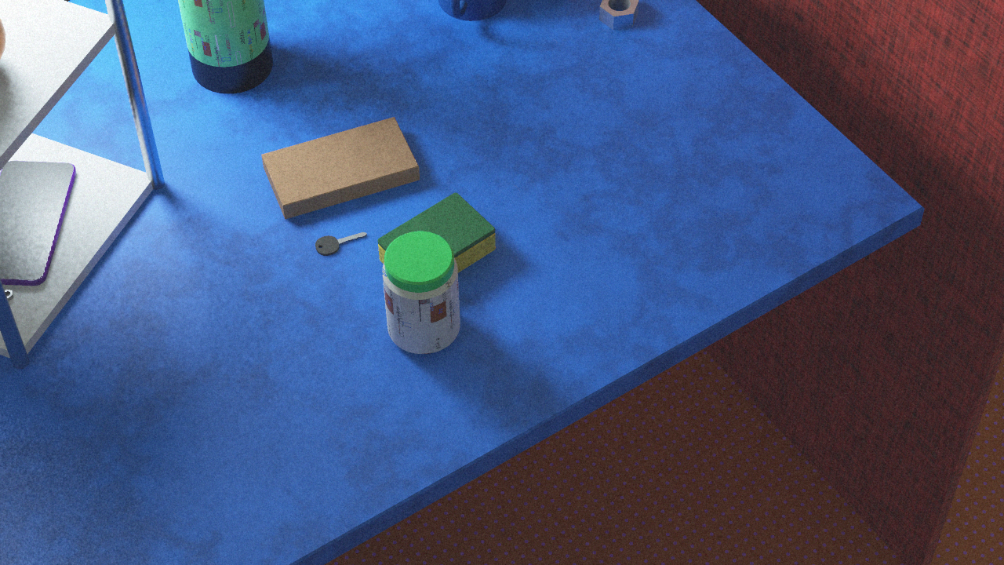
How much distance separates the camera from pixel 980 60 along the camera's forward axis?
1948mm

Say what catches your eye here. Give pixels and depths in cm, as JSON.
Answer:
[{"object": "key", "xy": [333, 243], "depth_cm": 179.4}, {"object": "jar", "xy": [421, 293], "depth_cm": 163.8}]

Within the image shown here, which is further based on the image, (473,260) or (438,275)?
(473,260)

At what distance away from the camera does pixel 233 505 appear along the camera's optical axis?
63.23 inches

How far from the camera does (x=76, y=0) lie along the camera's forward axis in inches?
79.81

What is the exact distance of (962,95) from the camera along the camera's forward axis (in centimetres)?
200.2

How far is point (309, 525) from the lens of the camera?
159.3 cm

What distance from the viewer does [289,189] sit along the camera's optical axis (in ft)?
5.955

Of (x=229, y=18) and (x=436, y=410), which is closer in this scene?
(x=436, y=410)

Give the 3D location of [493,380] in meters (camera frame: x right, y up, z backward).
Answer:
(-0.008, -0.092, -1.690)

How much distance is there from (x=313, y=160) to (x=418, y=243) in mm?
236

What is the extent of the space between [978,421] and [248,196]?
1021 millimetres

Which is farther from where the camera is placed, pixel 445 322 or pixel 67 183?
pixel 67 183

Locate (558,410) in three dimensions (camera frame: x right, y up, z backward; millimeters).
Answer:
(53, -118, -1668)

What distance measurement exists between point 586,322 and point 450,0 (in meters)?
0.419

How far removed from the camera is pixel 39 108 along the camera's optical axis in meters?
1.599

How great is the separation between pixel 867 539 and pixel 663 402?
376 mm

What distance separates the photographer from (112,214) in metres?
1.808
